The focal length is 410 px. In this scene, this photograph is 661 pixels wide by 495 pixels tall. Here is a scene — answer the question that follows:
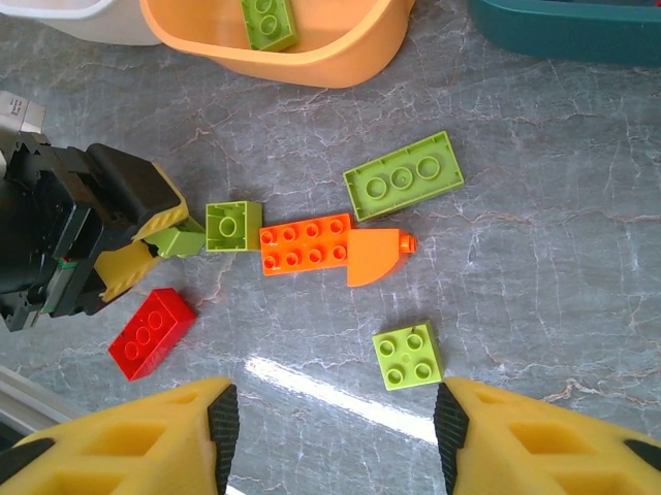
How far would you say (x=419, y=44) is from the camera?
242mm

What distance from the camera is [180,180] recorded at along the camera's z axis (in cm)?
30.4

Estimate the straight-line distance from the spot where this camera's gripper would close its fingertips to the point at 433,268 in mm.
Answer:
155

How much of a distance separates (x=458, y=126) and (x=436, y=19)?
68 millimetres

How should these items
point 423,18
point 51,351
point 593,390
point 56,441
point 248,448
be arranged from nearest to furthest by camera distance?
point 56,441, point 593,390, point 423,18, point 248,448, point 51,351

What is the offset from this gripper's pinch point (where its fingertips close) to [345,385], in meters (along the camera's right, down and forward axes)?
(0.006, 0.053, 0.160)

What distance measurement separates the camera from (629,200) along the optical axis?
0.663 feet

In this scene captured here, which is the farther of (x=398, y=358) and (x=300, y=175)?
(x=300, y=175)

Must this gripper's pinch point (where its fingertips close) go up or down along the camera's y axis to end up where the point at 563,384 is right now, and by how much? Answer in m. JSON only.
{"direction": "down", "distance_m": 0.038}

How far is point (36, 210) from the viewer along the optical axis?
19.0cm

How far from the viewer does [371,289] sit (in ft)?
0.816

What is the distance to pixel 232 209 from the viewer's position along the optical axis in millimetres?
266

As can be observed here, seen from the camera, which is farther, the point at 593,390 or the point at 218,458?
the point at 593,390

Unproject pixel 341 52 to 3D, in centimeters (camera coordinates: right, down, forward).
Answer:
(0.3, -9.2, 19.2)

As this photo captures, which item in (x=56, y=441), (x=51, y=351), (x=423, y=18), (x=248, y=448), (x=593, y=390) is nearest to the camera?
(x=56, y=441)

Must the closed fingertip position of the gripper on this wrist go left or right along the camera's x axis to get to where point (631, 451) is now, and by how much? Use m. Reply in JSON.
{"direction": "right", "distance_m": 0.044}

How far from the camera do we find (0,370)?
1.218ft

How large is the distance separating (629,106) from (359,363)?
0.202 metres

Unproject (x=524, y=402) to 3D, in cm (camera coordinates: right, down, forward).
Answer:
(3.6, 3.0, 7.6)

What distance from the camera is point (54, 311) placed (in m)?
0.213

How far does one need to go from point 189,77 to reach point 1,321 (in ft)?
0.949

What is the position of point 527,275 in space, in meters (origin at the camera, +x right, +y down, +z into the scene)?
(0.104, 0.017, 0.218)

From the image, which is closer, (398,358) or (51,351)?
(398,358)

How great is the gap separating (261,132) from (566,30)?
0.186 m

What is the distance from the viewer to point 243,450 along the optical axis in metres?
0.278

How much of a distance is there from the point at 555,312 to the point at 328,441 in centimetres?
15.6

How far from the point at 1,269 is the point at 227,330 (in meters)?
0.139
